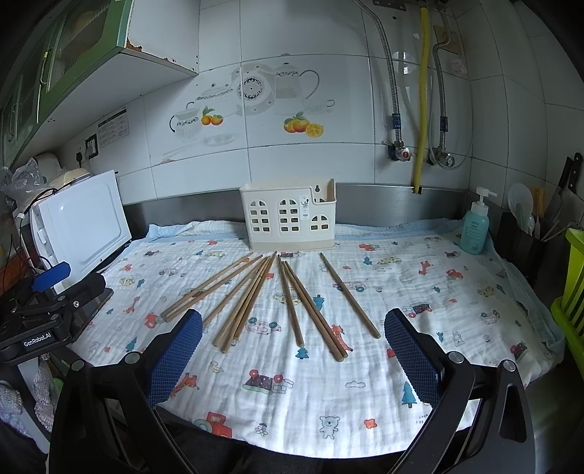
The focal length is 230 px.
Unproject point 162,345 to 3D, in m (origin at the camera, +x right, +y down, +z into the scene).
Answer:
(-0.052, 0.039, 0.073)

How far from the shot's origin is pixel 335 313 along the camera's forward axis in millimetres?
314

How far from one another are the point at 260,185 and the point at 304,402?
0.43 meters

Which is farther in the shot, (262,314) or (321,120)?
(321,120)

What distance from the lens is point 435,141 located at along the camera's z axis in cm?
45.8

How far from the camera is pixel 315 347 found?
0.26 meters

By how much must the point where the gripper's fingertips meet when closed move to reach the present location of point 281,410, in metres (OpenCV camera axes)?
(-0.011, 0.130, 0.057)

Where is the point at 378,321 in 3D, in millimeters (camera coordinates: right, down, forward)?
(123, 104, 288)

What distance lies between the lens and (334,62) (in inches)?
16.12

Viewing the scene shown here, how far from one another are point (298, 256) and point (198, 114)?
0.47 metres

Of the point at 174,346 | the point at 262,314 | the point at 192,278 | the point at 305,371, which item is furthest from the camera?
the point at 192,278

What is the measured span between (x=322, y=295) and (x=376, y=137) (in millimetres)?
422

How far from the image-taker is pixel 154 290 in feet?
1.23

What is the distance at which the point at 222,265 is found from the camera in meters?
0.45

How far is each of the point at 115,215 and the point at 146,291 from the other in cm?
34.6

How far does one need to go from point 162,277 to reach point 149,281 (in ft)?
0.10

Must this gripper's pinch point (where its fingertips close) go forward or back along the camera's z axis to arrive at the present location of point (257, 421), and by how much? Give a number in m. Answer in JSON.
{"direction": "forward", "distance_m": 0.046}

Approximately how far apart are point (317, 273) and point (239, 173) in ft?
1.15

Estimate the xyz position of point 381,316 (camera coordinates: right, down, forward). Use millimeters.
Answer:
(130, 98, 296)

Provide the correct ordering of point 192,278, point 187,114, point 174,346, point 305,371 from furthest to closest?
point 187,114
point 192,278
point 305,371
point 174,346

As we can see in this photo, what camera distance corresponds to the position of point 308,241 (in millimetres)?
475

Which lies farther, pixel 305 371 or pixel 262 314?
pixel 262 314

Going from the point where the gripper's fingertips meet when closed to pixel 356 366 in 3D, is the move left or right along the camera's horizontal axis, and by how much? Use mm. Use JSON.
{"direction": "right", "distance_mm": 75}

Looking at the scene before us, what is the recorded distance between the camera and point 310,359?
9.69 inches

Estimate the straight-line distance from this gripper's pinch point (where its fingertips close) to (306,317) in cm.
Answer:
19.1

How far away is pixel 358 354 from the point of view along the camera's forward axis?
0.24 metres

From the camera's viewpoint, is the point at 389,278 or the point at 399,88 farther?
the point at 399,88
